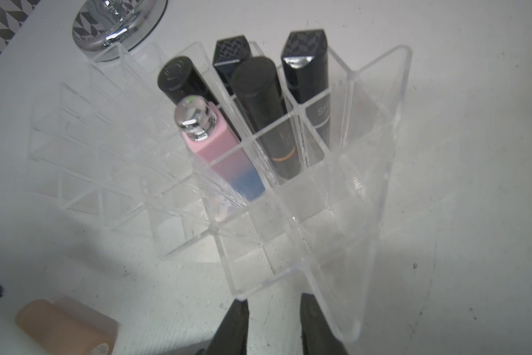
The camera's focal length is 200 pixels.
In the wrist camera view, aligning the jaws with the pink-to-blue lipstick seen at (223, 156) takes a move of 2.3 centimetres to the left and 5.8 centimetres up.
